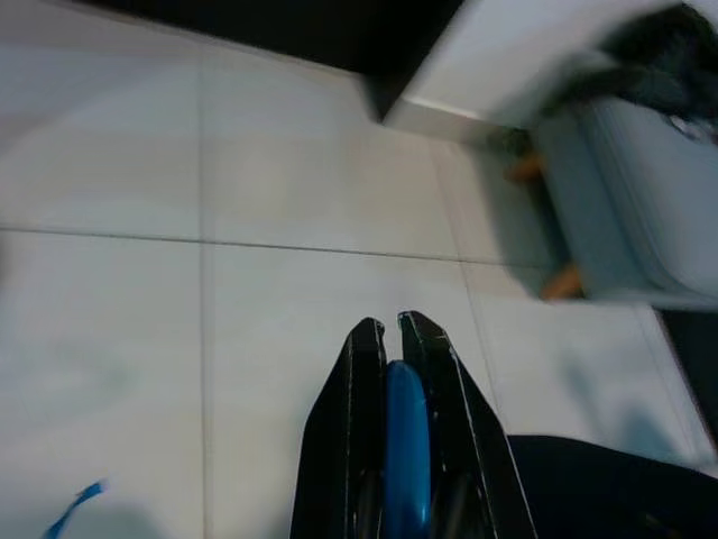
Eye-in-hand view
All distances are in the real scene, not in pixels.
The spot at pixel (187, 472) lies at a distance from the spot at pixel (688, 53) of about 114cm.
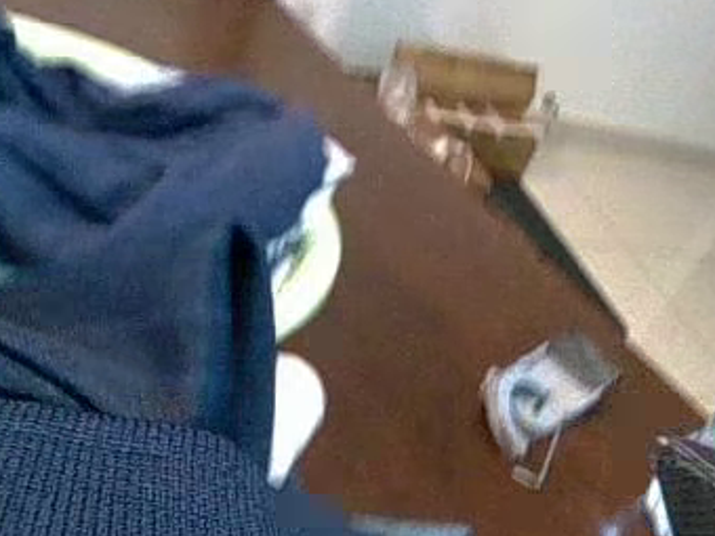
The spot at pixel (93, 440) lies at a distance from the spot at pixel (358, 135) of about 61cm.
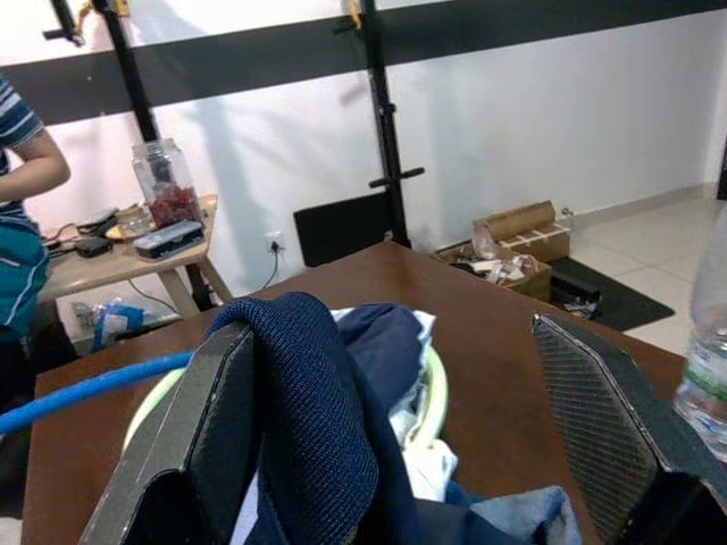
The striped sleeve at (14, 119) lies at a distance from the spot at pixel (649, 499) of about 130cm.
